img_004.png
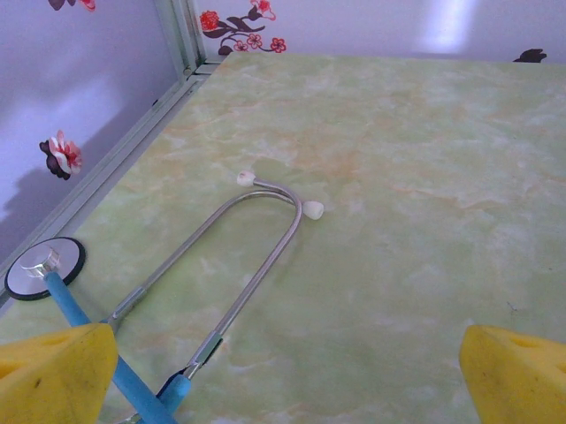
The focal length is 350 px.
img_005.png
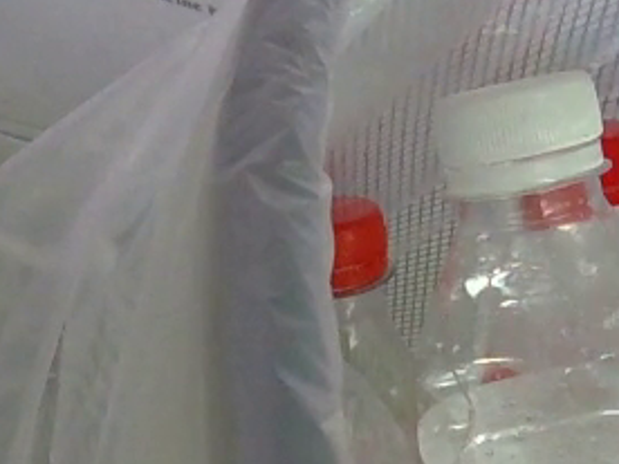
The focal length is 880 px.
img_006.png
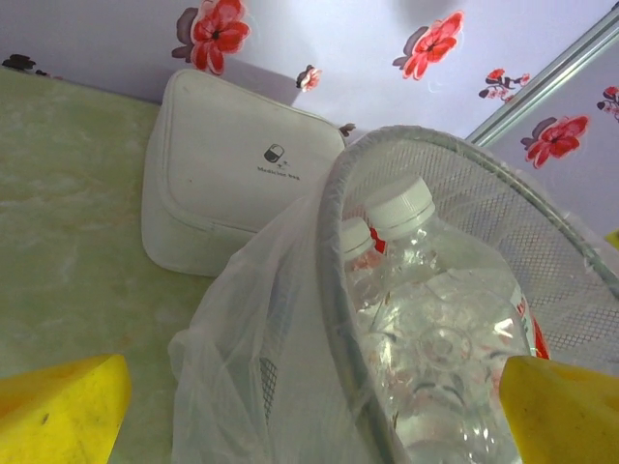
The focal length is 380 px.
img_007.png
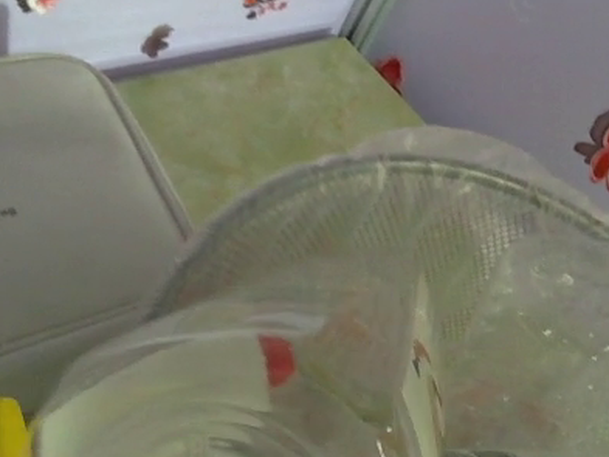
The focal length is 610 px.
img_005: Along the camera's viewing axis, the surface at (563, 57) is 21.0 cm out.
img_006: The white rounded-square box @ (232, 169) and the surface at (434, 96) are 46.6 cm apart.
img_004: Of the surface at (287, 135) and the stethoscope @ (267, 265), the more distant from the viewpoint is the surface at (287, 135).
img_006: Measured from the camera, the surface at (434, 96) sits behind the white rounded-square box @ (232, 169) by 29.4 cm.
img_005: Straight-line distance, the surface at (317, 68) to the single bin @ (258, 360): 2.8 cm.
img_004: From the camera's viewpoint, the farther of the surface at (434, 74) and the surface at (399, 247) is the surface at (434, 74).
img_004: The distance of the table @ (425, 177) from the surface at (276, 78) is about 20.4 cm.
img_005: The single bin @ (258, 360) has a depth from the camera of 6.1 cm.
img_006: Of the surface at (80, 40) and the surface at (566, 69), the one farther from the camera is the surface at (566, 69).
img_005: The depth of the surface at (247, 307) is 6.3 cm.
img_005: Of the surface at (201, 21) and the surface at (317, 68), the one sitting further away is the surface at (201, 21).
